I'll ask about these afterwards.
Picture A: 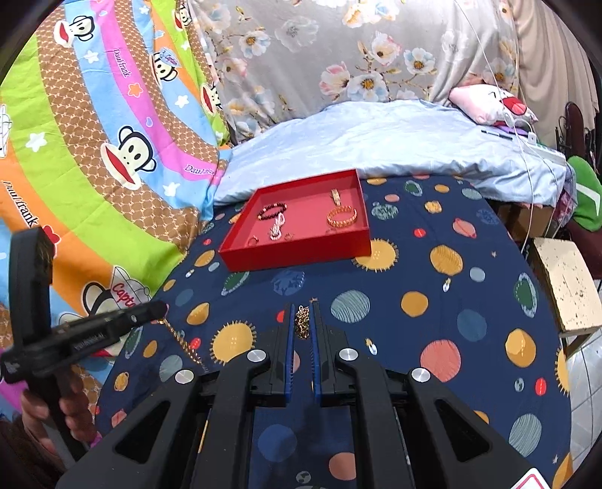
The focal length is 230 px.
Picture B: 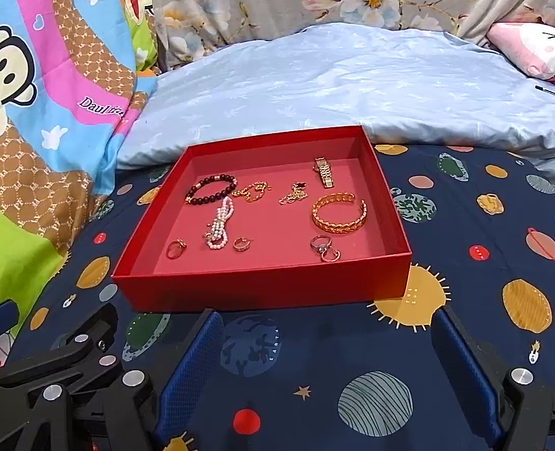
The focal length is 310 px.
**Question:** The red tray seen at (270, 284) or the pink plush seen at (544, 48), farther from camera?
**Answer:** the pink plush

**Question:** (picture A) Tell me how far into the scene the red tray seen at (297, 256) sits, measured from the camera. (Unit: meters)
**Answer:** around 0.352 meters

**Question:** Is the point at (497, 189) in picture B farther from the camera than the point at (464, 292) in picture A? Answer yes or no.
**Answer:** yes

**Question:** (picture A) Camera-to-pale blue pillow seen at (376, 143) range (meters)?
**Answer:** around 0.633 meters

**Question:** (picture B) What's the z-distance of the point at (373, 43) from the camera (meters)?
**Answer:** around 0.877 meters

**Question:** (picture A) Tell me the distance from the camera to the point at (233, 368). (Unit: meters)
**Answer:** around 0.069 meters

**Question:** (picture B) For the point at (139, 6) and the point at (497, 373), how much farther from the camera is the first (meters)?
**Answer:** around 0.717 meters

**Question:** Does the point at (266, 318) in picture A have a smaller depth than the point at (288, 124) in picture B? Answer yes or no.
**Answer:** yes

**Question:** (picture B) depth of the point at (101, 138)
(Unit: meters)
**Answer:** around 0.481 meters

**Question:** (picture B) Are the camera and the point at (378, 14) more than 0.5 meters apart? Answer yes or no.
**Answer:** yes

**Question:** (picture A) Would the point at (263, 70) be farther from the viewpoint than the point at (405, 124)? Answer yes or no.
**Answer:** yes

